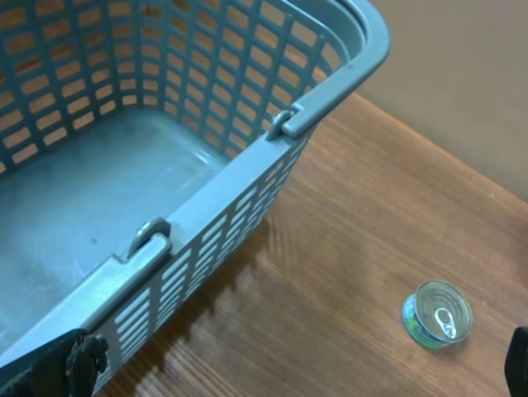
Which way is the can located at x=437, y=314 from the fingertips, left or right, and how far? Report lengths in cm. right 15.8 cm
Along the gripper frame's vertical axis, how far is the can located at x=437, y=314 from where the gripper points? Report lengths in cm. down 25.1 cm
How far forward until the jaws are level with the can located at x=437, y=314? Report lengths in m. 0.302 m
